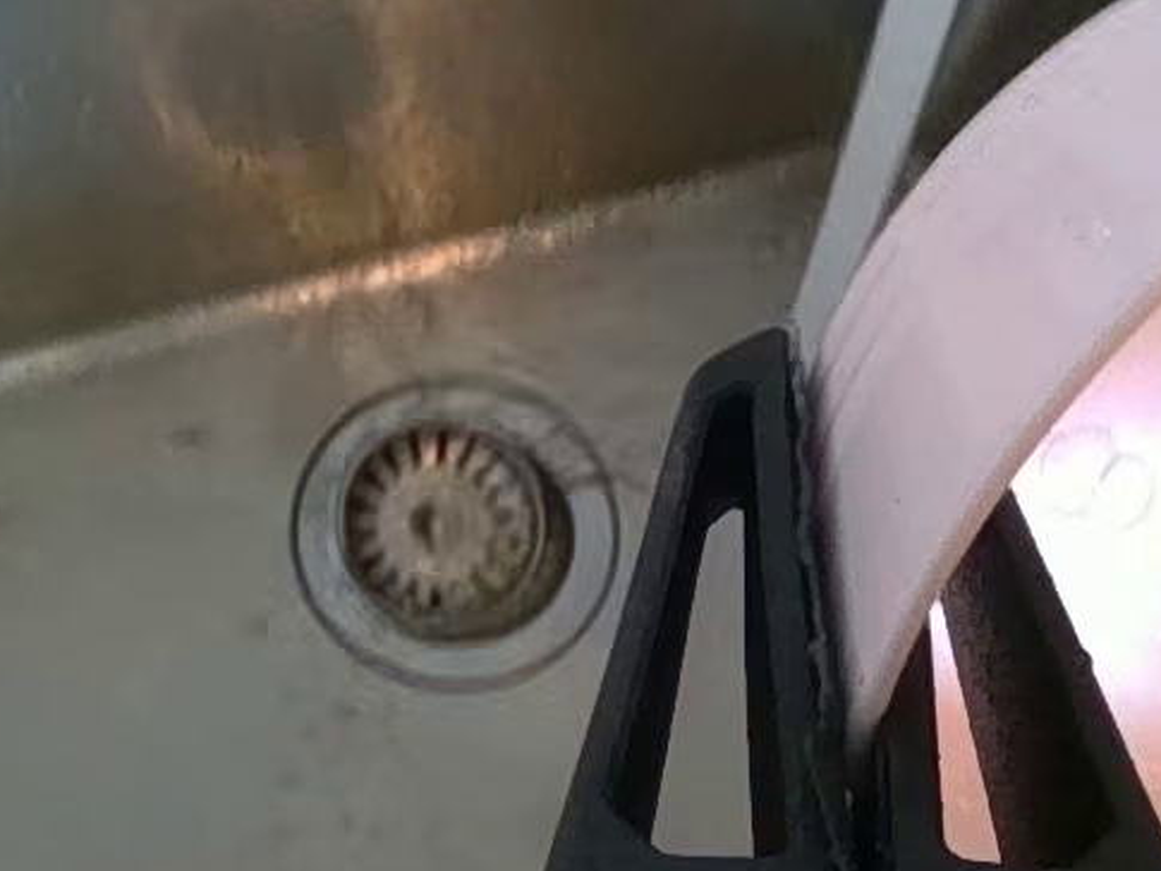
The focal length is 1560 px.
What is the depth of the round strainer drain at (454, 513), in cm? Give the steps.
True span ≈ 11.9 cm
Opposite edges: (454, 381), (454, 687)
Apparent span = 687 - 381 = 306 px
Depth = focal length * true span / apparent span = 1560 * 11.9 / 306 = 60.7 cm
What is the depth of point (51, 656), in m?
0.540
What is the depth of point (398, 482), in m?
0.584
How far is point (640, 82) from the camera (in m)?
0.573
